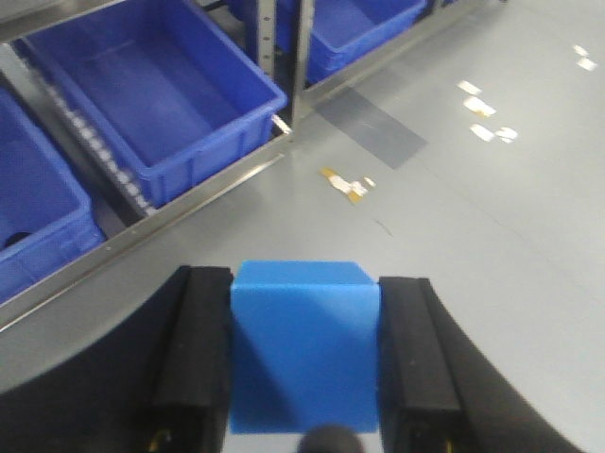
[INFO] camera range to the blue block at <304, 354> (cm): 12
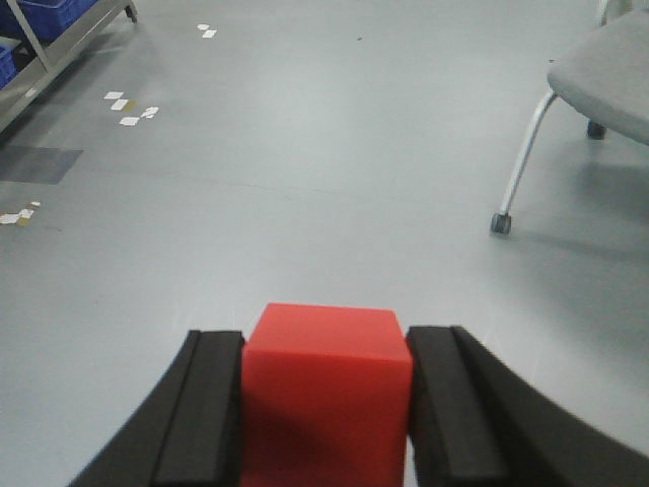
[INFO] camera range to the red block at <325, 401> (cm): 10
